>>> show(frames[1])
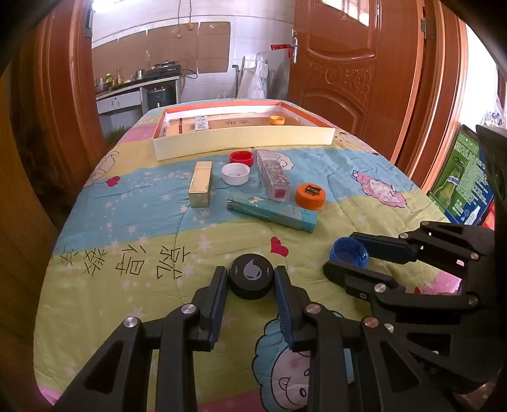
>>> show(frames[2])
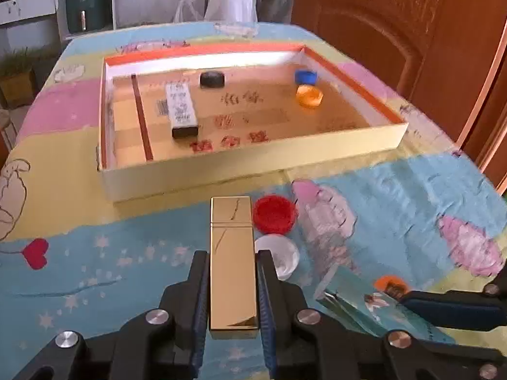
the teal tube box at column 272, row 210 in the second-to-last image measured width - 0.7 in.
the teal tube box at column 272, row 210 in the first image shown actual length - 3.1 in.
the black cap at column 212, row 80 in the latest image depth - 13.1 in.
